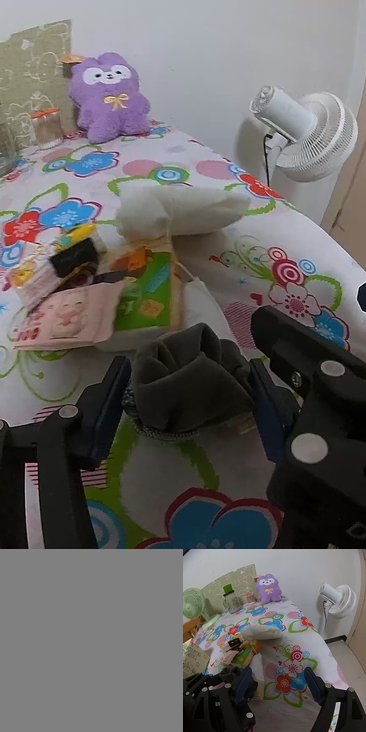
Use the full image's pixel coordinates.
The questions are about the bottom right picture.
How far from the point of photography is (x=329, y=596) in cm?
43.7

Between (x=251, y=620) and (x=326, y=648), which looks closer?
(x=326, y=648)

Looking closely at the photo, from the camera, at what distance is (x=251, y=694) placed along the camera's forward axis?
0.334 ft

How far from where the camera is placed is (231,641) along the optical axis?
21.1 centimetres

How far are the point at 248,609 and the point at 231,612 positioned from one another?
117 mm

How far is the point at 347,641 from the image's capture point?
92.9 centimetres

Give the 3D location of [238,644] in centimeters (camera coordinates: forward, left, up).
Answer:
(22.0, 9.8, -1.0)

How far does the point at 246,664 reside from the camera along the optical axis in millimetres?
163

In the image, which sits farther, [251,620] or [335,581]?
[335,581]

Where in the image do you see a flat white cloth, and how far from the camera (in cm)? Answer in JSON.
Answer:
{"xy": [258, 668], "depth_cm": 16.2}

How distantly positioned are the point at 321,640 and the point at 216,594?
71.5 centimetres

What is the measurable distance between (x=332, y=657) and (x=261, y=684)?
0.161m

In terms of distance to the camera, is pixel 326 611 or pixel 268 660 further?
pixel 326 611

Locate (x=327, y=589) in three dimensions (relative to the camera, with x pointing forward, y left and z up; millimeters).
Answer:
(401, -332, 333)

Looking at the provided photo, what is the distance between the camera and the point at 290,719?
0.095 meters

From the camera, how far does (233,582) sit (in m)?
0.459

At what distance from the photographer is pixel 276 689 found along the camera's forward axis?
140 mm

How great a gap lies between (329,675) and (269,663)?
128 mm
